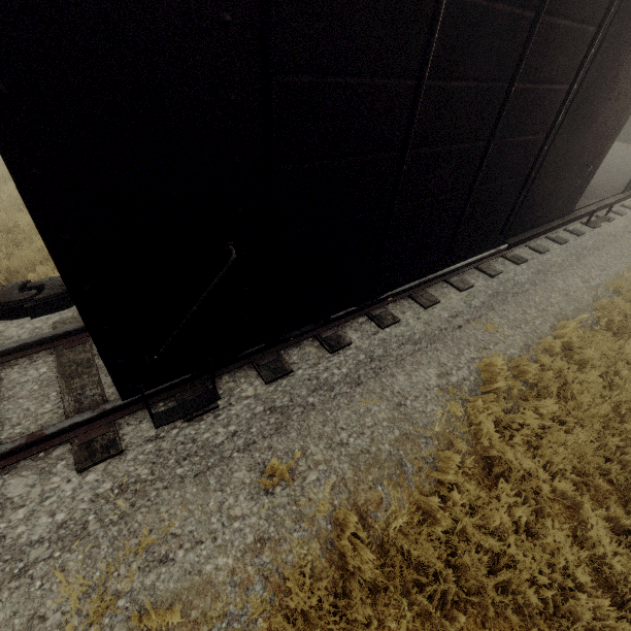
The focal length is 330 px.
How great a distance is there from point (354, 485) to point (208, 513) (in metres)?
1.52

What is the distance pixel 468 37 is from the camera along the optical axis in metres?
2.54

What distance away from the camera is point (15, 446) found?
3.23m

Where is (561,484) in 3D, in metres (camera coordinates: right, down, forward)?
(2.73, 1.87, 3.66)

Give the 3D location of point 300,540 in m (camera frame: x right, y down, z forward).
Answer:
(-0.14, 2.21, 3.27)

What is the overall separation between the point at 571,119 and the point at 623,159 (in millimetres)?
9592

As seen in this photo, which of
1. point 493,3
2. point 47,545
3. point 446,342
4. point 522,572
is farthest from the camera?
point 446,342

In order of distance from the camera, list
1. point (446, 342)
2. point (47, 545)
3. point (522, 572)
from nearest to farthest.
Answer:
point (47, 545), point (522, 572), point (446, 342)

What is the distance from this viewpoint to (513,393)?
493 cm

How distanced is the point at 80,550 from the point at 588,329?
8.21 m

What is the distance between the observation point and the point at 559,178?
16.6 ft

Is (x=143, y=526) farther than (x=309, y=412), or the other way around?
(x=309, y=412)

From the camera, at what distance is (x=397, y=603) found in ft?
10.7

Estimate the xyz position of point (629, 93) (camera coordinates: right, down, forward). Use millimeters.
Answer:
(4610, -3259, 4741)

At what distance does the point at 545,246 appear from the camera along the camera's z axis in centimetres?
792

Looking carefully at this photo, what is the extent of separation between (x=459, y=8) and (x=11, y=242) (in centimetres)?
848

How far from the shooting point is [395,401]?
14.5 feet

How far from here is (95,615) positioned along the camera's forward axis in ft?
8.40

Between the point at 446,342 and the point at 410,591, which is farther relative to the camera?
the point at 446,342

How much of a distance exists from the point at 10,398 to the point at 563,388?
747 cm

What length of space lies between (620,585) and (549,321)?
3.99 metres

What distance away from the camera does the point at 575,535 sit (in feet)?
12.6

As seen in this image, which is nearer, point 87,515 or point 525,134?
point 87,515
